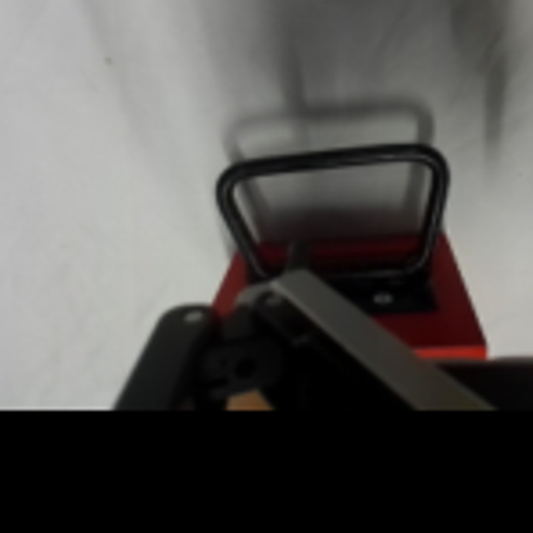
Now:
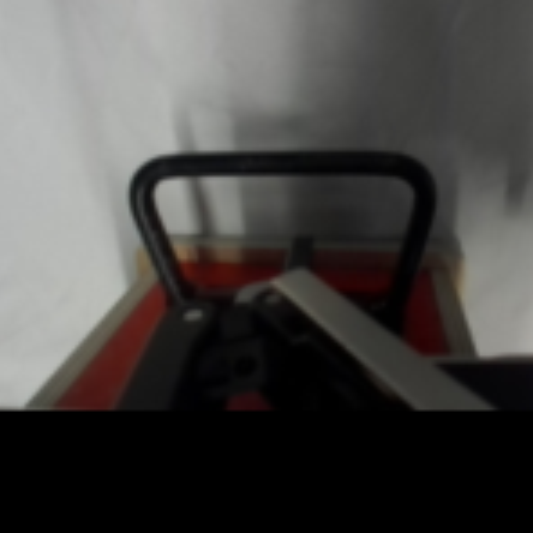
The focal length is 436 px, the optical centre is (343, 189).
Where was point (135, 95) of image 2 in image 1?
hidden
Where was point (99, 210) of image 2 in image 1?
hidden
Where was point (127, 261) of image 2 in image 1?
hidden
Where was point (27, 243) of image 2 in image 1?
hidden
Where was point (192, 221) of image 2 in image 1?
hidden
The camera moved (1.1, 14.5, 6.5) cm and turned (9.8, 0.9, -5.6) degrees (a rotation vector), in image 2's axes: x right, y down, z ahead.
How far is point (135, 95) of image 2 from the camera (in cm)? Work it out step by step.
In image 1: hidden, so can't triangulate
Depth ≈ 19.0 cm
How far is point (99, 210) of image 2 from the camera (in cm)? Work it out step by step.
In image 1: hidden, so can't triangulate
Depth ≈ 20.9 cm
